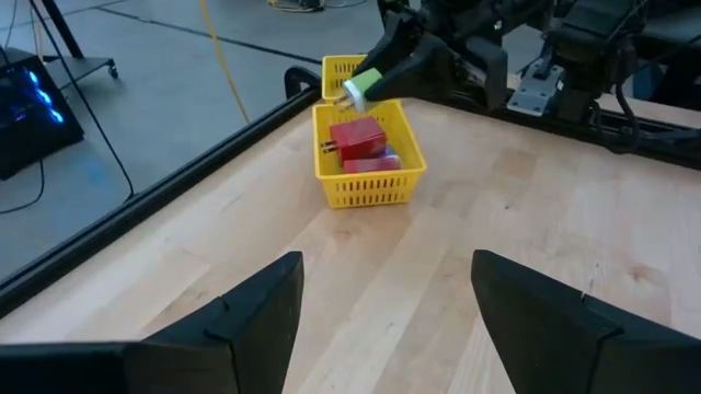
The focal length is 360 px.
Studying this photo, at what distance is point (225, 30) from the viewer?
3.502 metres

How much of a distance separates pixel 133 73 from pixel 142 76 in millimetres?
112

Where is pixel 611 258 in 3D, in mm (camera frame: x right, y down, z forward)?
(251, 57, 342)

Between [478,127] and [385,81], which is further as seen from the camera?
[478,127]

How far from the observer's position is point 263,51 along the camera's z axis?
307.2 centimetres

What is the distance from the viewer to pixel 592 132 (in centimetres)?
48.1

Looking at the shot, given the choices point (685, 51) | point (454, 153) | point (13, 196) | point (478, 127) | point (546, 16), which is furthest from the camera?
point (13, 196)

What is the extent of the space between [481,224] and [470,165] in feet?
0.345

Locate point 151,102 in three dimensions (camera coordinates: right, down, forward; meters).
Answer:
(-1.381, -0.674, 2.411)

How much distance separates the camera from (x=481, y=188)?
42.2cm

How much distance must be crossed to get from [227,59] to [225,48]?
277 millimetres

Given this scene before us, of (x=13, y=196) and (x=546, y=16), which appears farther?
(x=13, y=196)

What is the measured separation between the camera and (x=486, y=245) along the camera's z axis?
357mm

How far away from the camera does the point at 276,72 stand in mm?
2737

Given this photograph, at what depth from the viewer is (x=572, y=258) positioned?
343mm

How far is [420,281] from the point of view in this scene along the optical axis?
12.89 inches

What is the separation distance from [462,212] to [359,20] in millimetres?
3767
